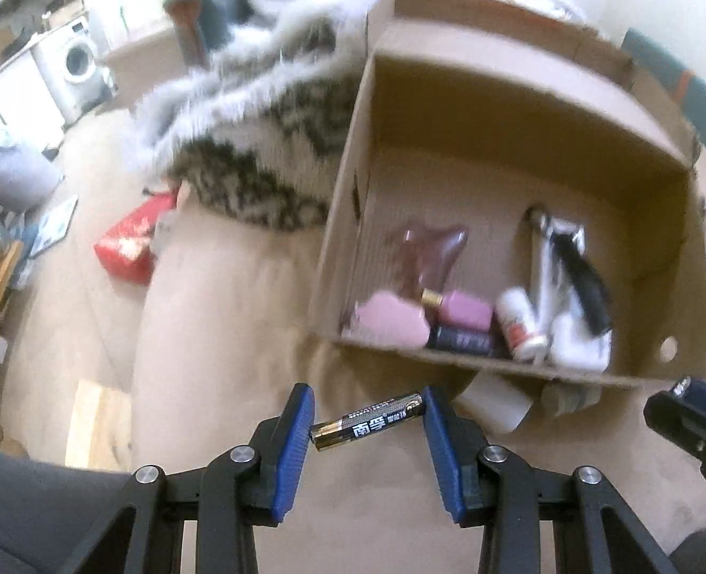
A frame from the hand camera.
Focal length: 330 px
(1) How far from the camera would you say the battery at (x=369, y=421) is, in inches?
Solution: 4.2
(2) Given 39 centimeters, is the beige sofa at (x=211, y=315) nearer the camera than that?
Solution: Yes
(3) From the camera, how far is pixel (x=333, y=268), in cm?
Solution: 17.0
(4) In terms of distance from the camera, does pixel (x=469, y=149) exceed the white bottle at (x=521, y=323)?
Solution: Yes
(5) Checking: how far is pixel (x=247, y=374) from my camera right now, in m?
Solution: 0.218
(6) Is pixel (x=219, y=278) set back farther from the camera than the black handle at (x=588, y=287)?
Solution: Yes
